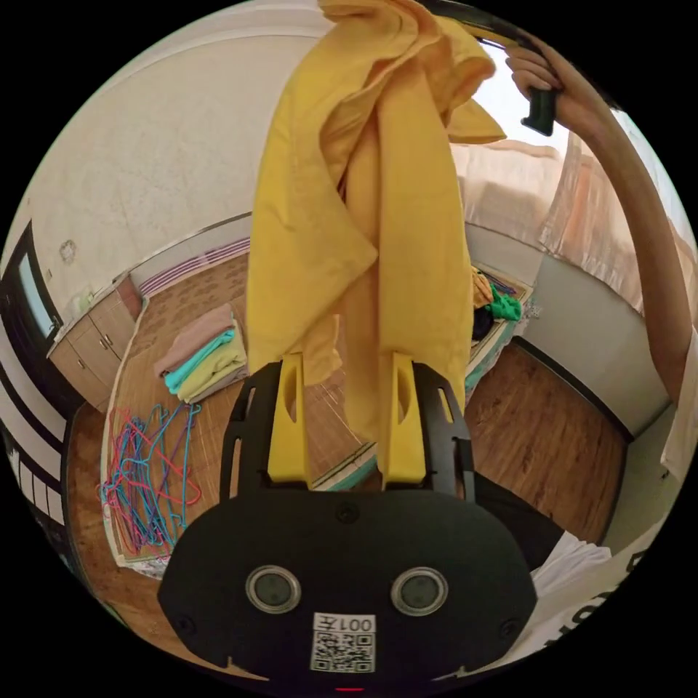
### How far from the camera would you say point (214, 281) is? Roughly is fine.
That's 130 cm.

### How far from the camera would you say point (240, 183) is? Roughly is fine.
That's 132 cm.

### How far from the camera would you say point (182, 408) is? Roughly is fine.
That's 53 cm.

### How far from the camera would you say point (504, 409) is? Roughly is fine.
That's 104 cm.

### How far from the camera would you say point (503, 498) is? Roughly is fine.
That's 29 cm.

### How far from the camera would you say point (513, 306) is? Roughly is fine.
That's 80 cm.

